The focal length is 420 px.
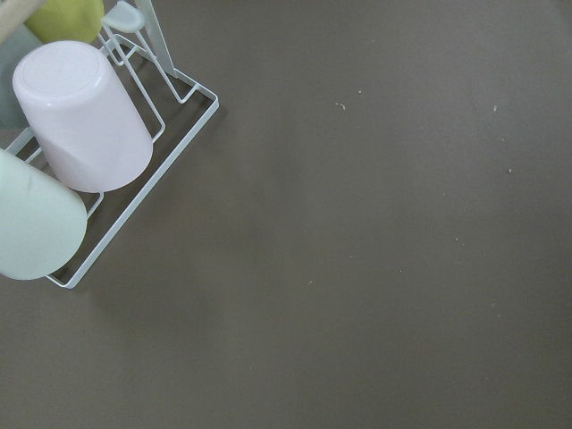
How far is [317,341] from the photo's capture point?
37.0 cm

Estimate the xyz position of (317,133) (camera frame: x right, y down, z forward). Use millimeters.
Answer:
(32, -85, 424)

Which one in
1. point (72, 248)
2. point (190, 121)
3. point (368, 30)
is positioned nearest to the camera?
point (72, 248)

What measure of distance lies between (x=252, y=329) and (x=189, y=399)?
0.08m

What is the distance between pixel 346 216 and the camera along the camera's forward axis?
0.40 metres

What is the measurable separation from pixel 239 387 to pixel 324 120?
269 millimetres

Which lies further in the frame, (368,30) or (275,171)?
(368,30)

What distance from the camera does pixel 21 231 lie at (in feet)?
0.83

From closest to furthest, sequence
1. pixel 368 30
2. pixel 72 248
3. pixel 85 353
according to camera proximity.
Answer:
pixel 72 248, pixel 85 353, pixel 368 30

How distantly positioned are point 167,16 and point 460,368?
0.46 metres

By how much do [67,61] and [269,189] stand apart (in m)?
0.20

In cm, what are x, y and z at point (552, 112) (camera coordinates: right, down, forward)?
(28.8, -11.3, 44.8)

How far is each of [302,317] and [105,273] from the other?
0.18 m

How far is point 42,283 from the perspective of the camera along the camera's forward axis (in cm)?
36.8

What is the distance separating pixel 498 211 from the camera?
1.357ft

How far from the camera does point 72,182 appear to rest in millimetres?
296

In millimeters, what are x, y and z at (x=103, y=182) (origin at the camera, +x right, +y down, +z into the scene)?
(-131, -24, 297)

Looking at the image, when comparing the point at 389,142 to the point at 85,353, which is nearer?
the point at 85,353

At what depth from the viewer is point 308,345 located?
0.37 m

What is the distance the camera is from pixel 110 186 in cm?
30.2

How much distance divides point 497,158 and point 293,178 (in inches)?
8.37

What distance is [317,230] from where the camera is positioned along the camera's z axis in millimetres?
397

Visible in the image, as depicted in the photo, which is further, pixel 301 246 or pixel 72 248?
pixel 301 246
